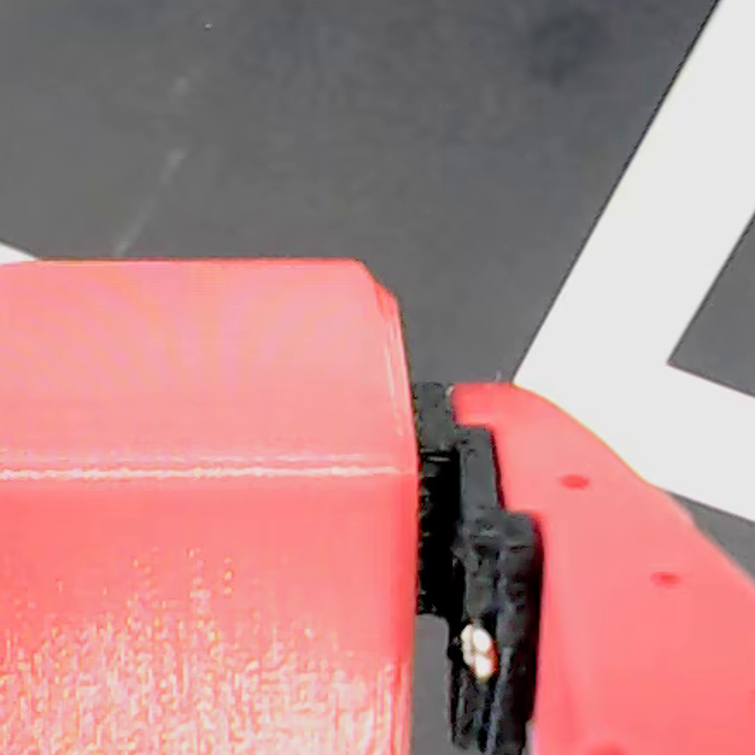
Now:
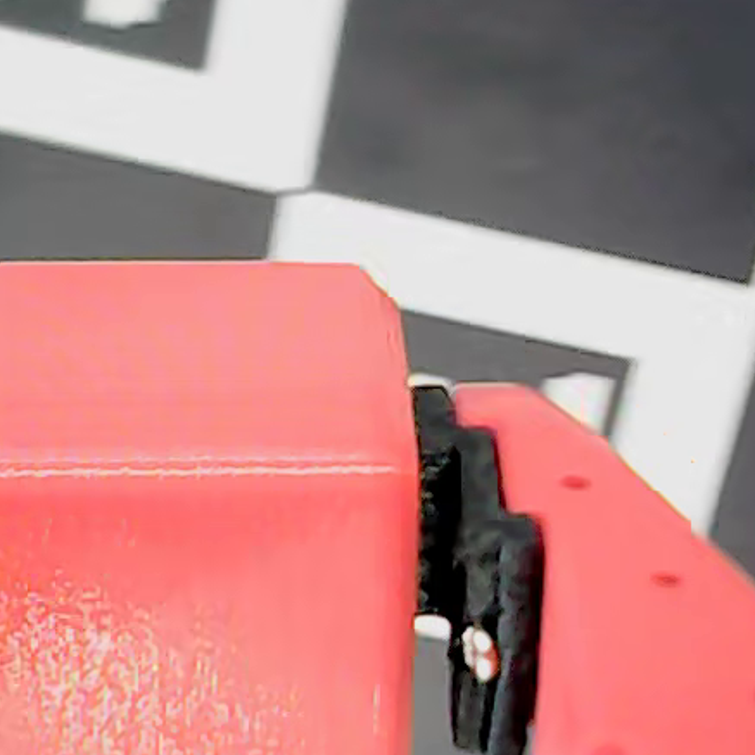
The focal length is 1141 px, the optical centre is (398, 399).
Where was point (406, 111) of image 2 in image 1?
out of view
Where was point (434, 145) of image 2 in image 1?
out of view
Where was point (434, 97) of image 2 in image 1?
out of view
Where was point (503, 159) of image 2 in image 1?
out of view
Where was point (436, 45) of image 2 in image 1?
out of view
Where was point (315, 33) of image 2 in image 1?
out of view
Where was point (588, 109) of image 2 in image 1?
out of view
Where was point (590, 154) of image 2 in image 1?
out of view
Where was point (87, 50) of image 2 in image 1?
out of view
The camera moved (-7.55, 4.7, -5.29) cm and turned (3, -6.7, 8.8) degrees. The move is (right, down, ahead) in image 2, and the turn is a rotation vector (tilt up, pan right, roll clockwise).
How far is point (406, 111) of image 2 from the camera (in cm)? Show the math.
In image 1: out of view, so can't triangulate
Estimated depth ≈ 15.2 cm
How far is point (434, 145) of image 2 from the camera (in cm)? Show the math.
In image 1: out of view, so can't triangulate
Estimated depth ≈ 15.4 cm
